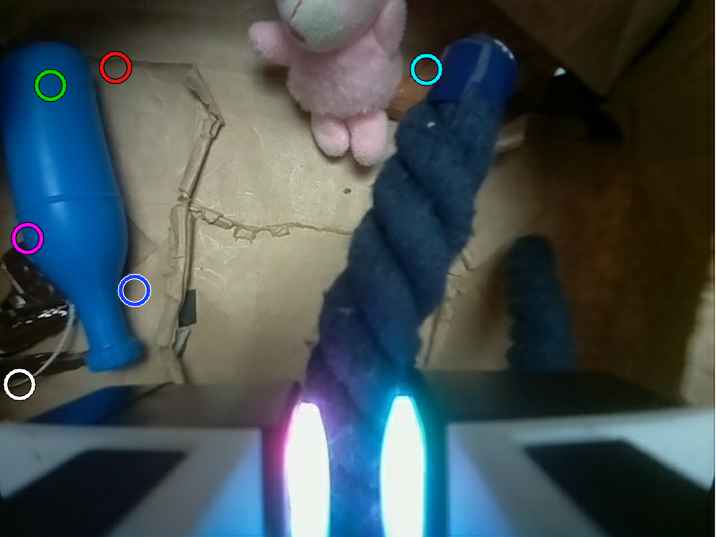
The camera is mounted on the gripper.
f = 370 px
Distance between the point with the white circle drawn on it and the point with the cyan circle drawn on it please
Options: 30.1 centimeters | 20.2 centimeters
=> 20.2 centimeters
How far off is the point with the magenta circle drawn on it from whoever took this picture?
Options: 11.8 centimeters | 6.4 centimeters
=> 11.8 centimeters
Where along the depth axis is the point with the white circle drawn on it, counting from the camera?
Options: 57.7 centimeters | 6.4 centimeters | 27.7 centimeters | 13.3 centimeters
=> 13.3 centimeters
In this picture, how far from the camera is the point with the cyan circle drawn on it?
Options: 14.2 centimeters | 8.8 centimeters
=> 14.2 centimeters
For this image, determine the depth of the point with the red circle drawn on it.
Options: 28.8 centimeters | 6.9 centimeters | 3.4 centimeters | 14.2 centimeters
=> 14.2 centimeters
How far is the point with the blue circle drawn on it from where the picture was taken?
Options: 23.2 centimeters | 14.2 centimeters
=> 14.2 centimeters
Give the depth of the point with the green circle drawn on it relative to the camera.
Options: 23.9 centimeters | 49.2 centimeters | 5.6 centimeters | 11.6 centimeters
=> 11.6 centimeters
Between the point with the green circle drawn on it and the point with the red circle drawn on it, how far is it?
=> 3.3 centimeters
